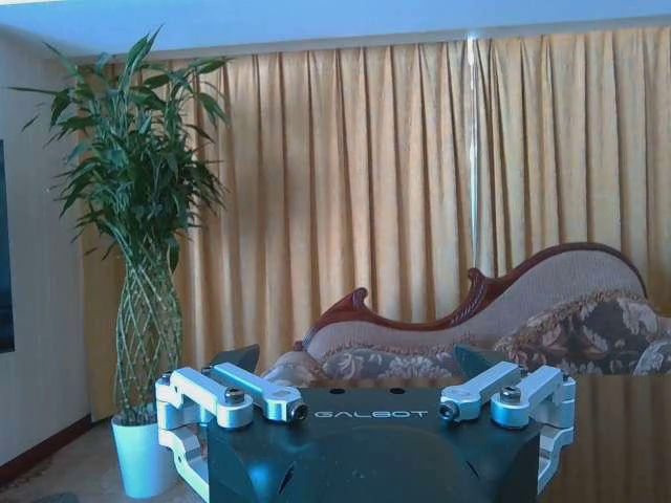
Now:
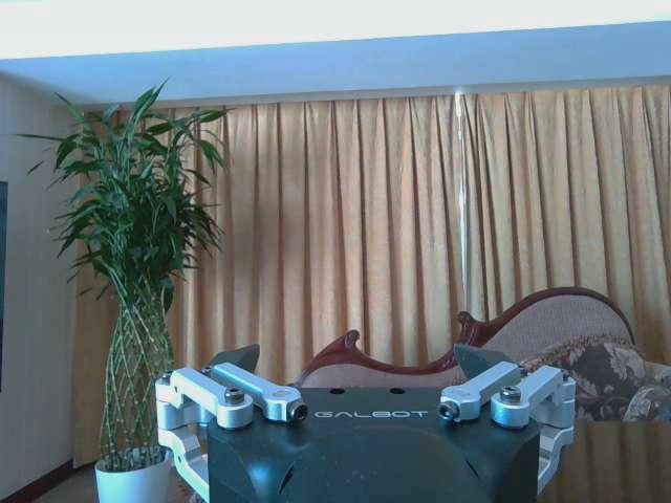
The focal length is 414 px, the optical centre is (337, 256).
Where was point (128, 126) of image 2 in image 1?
[123, 78]
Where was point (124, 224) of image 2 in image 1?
[125, 182]
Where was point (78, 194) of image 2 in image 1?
[75, 151]
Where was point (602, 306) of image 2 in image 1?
[615, 261]
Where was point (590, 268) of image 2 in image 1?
[604, 222]
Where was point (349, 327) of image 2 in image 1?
[357, 284]
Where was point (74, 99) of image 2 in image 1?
[64, 48]
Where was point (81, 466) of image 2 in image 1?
[98, 421]
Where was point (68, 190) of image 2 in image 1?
[66, 147]
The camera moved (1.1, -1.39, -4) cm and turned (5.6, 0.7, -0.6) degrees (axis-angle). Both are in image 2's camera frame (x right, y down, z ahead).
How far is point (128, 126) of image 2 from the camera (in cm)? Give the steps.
In image 1: (123, 78)
Lens distortion: small
Without the rotation = (123, 78) rotated by (-5.6, -0.7, 0.6) degrees = (126, 121)
Parallax in y = 121 - 126 = -5 px, too small to triangulate
Depth by eye: about 197.0 cm
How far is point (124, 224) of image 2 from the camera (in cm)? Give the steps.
In image 1: (125, 182)
Lens distortion: small
Without the rotation = (125, 182) rotated by (-5.6, -0.7, 0.6) degrees = (122, 221)
Parallax in y = 221 - 224 = -3 px, too small to triangulate
Depth by eye: about 187.3 cm
